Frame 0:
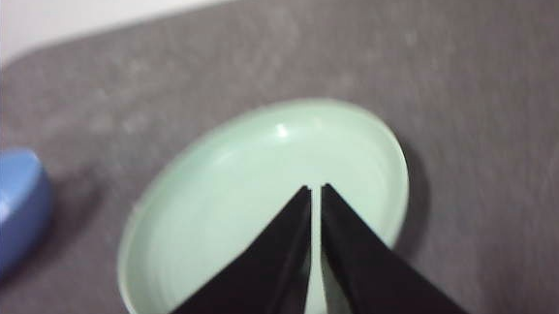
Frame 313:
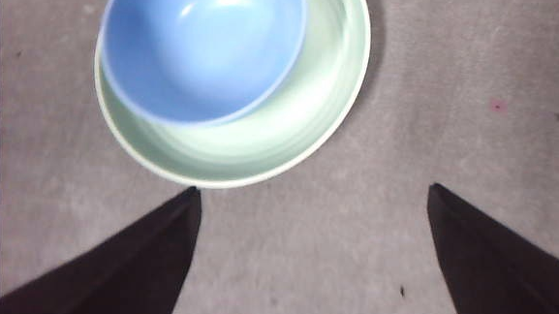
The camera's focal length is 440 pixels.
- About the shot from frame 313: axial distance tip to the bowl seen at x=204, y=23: 23.9 centimetres
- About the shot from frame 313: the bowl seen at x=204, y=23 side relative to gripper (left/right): left
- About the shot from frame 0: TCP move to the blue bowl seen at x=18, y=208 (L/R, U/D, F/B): left: 22.5 centimetres, down: 12.8 centimetres, forward: 17.5 centimetres
